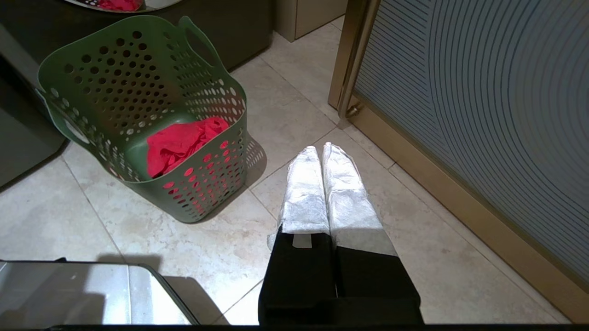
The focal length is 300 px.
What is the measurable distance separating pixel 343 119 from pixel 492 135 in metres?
0.384

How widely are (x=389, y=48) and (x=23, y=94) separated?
2.698 feet

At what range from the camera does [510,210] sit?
2.044ft

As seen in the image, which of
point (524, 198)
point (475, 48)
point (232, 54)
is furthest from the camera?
point (232, 54)

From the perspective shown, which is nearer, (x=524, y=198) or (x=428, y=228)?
(x=524, y=198)

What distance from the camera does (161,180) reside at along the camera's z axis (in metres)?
0.456

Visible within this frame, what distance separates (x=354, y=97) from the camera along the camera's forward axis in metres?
0.809

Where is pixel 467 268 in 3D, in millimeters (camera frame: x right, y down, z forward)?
(409, 243, 705)

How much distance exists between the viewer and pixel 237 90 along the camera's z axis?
0.568m

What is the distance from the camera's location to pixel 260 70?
3.245 feet

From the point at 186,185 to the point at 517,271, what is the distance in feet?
2.558

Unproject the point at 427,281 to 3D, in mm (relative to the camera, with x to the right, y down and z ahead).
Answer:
(305, 265, 685)

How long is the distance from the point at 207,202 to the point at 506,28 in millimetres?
621

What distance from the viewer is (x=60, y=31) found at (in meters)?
0.581

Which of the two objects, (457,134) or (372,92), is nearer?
(457,134)

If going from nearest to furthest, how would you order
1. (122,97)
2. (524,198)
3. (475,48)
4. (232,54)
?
(475,48) → (524,198) → (122,97) → (232,54)

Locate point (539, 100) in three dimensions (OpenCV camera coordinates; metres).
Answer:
(0.379, -0.104, 0.457)

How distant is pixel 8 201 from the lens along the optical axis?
720 millimetres

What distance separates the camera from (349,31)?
0.680m

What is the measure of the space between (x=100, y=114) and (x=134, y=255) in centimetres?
34.0

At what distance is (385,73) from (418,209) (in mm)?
359

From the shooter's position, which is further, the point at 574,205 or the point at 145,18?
the point at 145,18

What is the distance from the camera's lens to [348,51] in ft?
2.364
